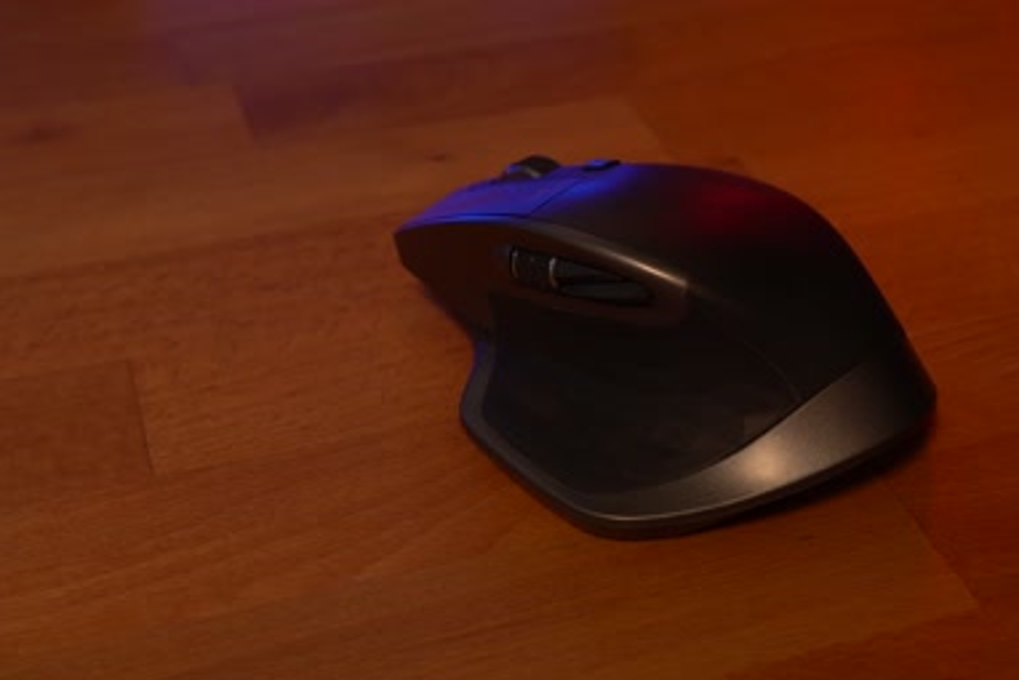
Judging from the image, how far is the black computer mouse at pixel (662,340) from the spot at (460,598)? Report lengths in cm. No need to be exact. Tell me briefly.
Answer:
Best guess: 7 cm.
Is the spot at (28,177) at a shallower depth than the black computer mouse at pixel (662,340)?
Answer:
no
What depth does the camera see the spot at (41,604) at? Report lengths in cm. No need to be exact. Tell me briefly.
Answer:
Roughly 48 cm from the viewpoint.
